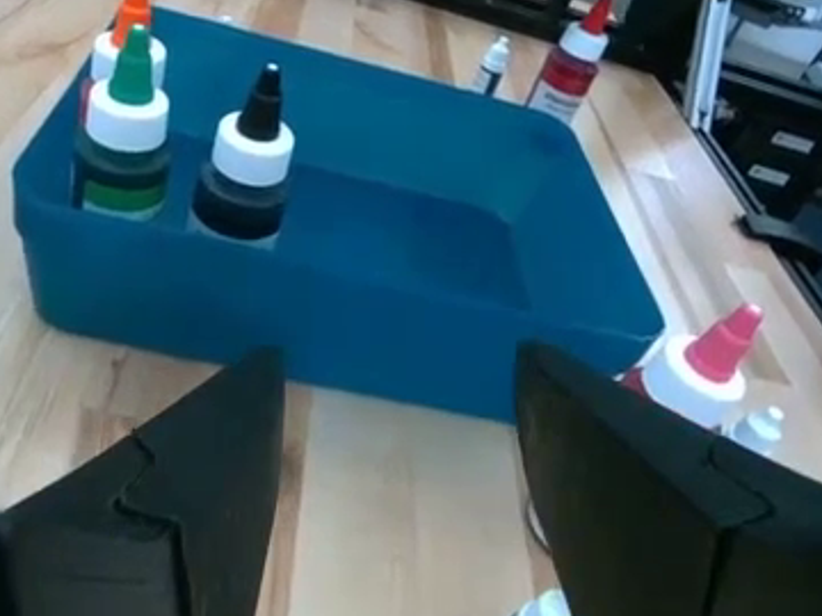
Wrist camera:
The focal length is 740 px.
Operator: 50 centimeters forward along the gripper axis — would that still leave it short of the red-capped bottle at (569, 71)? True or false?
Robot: False.
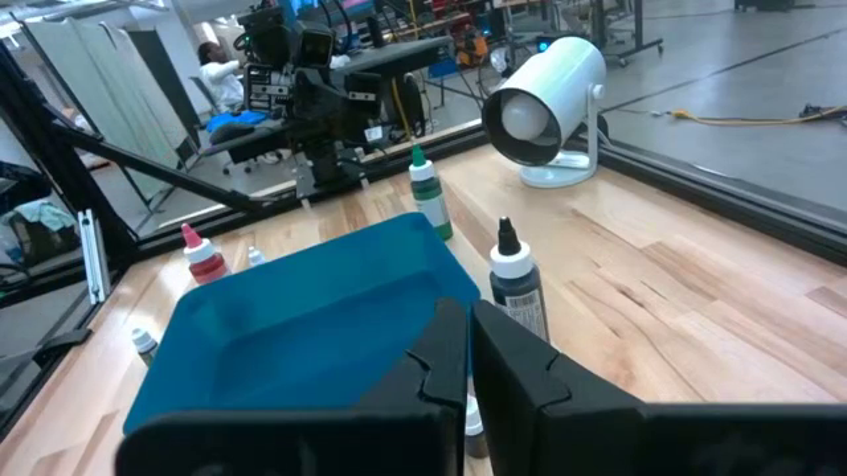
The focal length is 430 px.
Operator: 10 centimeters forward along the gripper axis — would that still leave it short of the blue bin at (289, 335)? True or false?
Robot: True.
